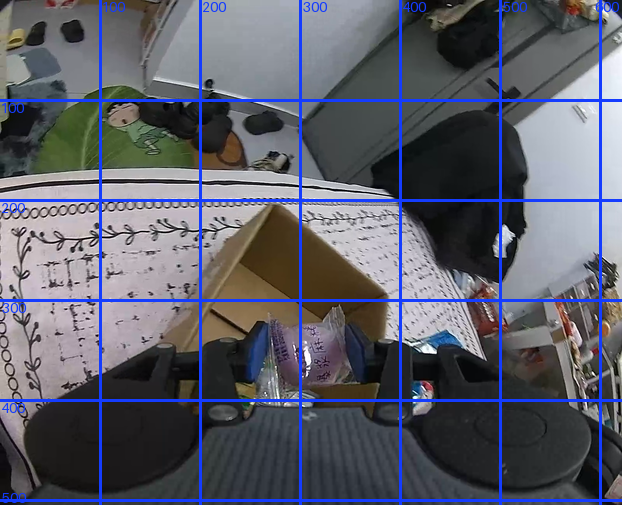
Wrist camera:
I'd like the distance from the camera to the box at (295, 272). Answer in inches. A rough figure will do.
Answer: 12
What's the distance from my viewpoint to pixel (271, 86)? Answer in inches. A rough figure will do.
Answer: 49
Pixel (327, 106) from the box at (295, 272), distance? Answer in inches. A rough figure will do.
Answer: 57
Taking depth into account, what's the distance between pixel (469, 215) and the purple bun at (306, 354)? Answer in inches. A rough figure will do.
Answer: 24
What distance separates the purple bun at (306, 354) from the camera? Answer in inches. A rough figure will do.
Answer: 5
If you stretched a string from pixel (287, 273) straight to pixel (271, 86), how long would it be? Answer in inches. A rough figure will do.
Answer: 51
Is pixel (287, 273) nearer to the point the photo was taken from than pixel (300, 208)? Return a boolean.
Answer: true
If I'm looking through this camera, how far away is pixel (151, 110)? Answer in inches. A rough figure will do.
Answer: 33
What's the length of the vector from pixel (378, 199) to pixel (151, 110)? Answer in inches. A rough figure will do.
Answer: 34
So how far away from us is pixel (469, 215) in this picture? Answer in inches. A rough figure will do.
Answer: 23
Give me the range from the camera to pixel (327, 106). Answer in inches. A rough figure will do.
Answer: 57
